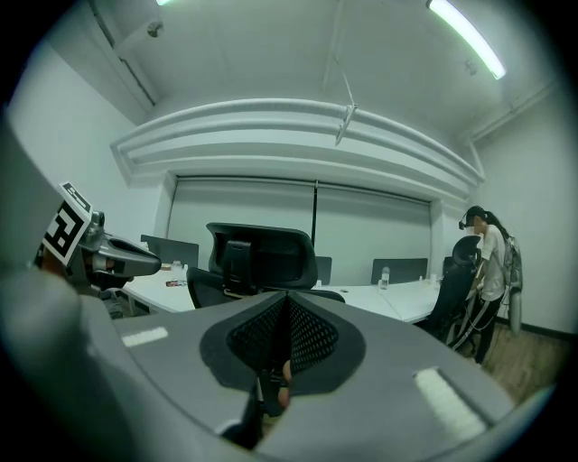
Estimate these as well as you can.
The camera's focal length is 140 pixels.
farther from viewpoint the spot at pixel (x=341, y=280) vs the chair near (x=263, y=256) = spot at pixel (x=341, y=280)
